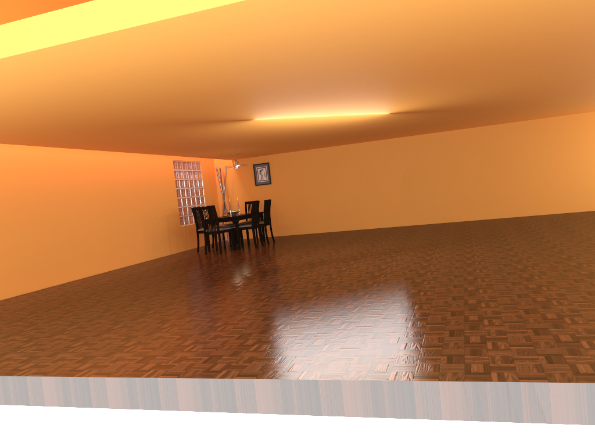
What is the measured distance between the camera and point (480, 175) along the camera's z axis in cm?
954

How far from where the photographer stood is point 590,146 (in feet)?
29.4

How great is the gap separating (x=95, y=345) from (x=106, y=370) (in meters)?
0.64

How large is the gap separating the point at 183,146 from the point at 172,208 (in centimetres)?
211

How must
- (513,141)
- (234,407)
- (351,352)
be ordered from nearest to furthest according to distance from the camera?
(234,407), (351,352), (513,141)

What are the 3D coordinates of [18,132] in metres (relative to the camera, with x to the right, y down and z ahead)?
(-2.69, -0.87, 4.97)

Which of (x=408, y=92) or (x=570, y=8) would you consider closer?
(x=570, y=8)

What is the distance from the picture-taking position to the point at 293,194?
35.0 ft

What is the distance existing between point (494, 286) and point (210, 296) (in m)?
2.42

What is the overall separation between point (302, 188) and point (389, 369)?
838 cm

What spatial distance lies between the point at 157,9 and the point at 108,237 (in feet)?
19.2

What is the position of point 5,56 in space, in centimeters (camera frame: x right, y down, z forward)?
(-153, -87, 270)

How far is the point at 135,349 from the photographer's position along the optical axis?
3.15m

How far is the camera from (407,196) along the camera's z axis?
9981mm

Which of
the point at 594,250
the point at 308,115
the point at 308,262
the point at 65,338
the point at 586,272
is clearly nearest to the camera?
the point at 65,338

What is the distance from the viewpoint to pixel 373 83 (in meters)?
4.44

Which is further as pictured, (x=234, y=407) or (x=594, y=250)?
(x=594, y=250)

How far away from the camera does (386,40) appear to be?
3.15m

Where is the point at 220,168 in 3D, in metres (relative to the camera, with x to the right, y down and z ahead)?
(-1.64, -1.16, 10.99)

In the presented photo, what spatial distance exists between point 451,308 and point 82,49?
2660 millimetres

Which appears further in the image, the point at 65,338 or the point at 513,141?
the point at 513,141

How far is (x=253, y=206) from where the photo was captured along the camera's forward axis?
8.81 meters

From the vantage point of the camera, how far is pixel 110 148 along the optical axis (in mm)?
6895
